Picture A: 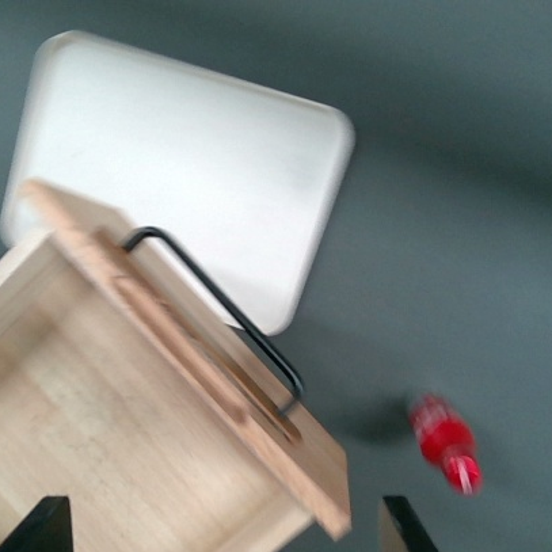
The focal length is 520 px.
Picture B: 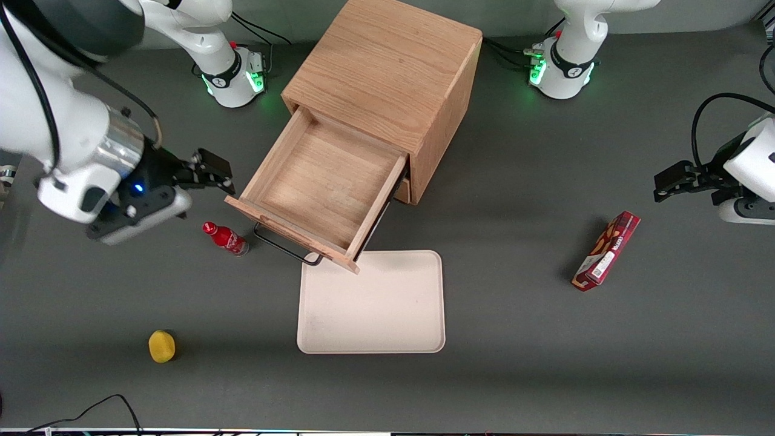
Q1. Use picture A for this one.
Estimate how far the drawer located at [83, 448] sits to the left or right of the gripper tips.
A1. left 11.4 centimetres

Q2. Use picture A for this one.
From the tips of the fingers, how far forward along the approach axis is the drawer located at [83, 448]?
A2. around 21.5 centimetres

